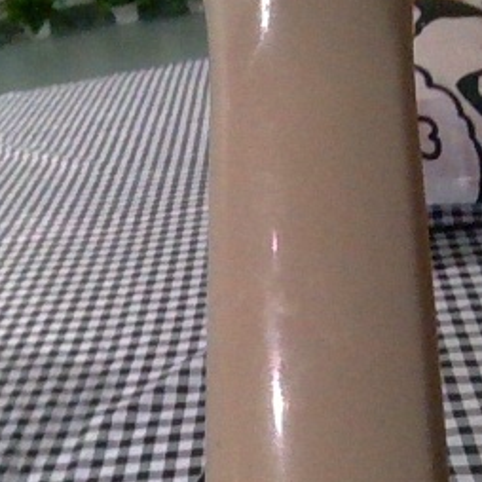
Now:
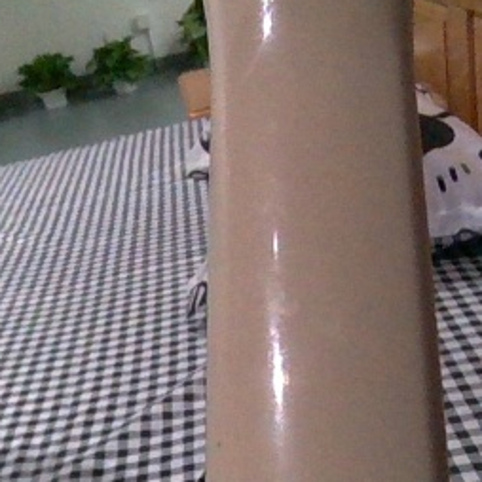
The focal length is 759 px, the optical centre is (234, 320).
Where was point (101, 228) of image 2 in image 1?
[158, 159]
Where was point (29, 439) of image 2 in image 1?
[63, 382]
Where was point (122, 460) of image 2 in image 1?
[156, 413]
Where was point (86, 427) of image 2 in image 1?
[122, 375]
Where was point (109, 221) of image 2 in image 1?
[167, 151]
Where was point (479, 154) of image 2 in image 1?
out of view
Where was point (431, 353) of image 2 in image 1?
on the gripper
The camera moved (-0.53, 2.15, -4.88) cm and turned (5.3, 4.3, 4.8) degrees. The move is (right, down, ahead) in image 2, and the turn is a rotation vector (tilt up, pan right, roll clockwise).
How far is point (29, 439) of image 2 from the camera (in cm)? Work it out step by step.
Same point in image 1: (63, 382)
Lens distortion: small
With the camera's turn undone = (63, 382) rotated by (-5.3, -4.3, -4.8) degrees = (8, 472)
Disparity in y = 472 - 439 = 33 px
Pixels from centre = 472 - 320 = 152 px
Depth = (focal length * move down - pixels from centre * move ahead) / disparity = (759 * 2.15 - 152 * (-4.88)) / 33 = (1631.85 - (-741.76)) / 33 = 2373.61 / 33 = 71.9 cm
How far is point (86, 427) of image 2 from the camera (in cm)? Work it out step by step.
Same point in image 1: (122, 375)
Lens distortion: small
With the camera's turn undone = (122, 375) rotated by (-5.3, -4.3, -4.8) degrees = (70, 459)
Disparity in y = 459 - 427 = 32 px
Pixels from centre = 459 - 320 = 139 px
Depth = (focal length * move down - pixels from centre * move ahead) / disparity = (759 * 2.15 - 139 * (-4.88)) / 32 = (1631.85 - (-678.32)) / 32 = 2310.17 / 32 = 72.2 cm
